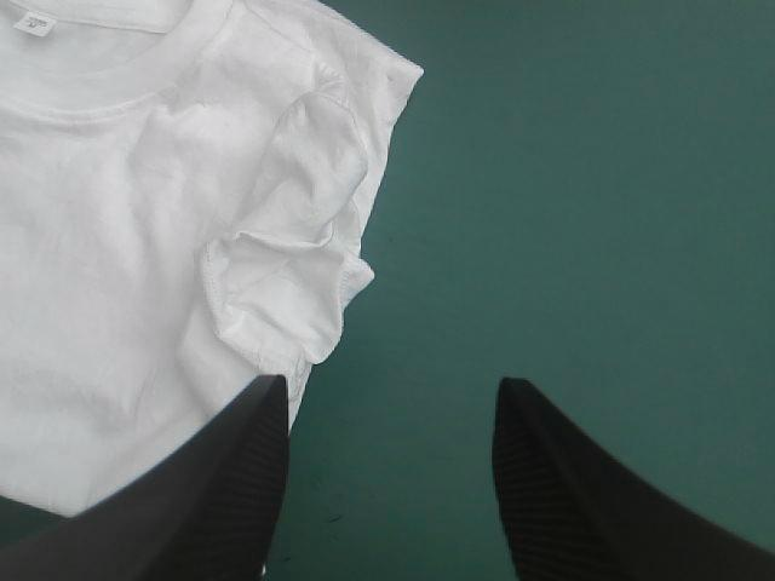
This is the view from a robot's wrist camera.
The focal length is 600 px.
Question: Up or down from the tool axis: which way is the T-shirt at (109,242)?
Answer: down

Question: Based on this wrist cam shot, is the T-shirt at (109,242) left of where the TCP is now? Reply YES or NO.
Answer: YES

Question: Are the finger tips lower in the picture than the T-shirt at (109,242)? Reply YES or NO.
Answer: YES

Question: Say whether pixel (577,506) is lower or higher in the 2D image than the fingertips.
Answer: lower

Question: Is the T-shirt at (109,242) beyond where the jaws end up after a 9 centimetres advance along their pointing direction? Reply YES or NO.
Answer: YES

